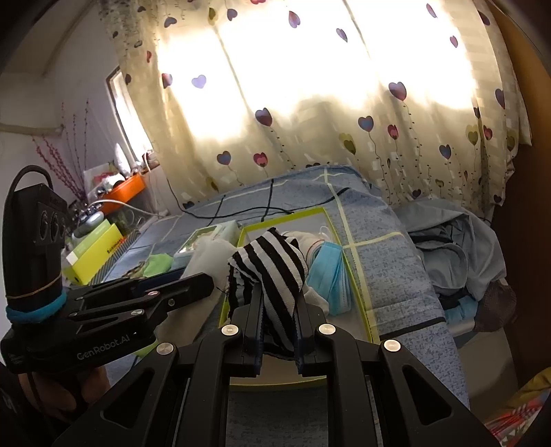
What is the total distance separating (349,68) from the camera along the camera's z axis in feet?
1.480

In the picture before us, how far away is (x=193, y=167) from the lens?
66.5 cm

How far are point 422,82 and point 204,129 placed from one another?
707 millimetres

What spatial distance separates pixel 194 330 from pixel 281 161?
621mm

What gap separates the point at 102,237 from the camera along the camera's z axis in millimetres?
595

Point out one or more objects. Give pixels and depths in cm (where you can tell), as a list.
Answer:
- black-and-white striped sock (272, 265): 10.9 cm
- crumpled grey-blue garment (458, 248)

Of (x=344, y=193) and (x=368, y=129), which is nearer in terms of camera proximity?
(x=344, y=193)

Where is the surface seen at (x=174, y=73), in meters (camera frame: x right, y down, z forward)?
(-0.328, -0.526, 0.487)

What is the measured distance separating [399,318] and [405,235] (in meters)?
0.157

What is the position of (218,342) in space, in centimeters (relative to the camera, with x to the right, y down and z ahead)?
(-2.1, 4.1, 7.1)

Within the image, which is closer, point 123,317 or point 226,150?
point 123,317

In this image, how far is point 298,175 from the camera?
0.586m

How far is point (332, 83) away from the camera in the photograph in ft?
1.603

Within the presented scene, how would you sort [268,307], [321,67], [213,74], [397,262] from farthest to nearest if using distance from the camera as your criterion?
[213,74] > [321,67] > [397,262] > [268,307]

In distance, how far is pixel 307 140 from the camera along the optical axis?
58.1 centimetres

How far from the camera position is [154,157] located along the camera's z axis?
78.2 cm

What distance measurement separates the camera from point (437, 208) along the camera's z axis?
504 millimetres

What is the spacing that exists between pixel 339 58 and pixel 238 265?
2.129 feet
